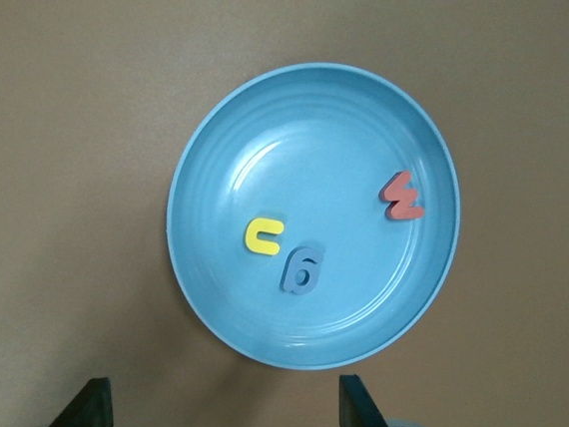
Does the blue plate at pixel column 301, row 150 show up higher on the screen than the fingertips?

Yes.

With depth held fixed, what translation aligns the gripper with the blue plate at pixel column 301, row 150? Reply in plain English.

About 1.8in to the right and 4.3in up.

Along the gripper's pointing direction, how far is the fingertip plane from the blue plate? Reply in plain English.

4.3in along the approach axis.

